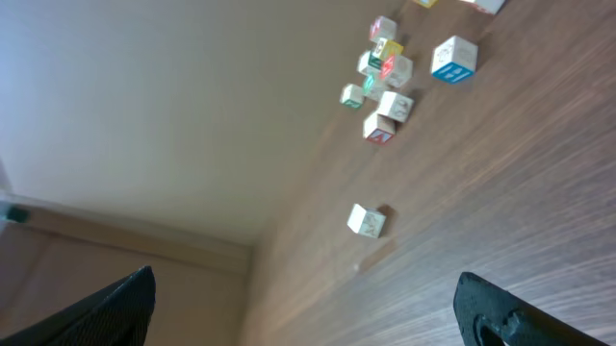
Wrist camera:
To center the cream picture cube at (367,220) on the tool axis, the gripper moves 0.07 m to the right and 0.14 m down.
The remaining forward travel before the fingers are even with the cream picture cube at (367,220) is 0.24 m.
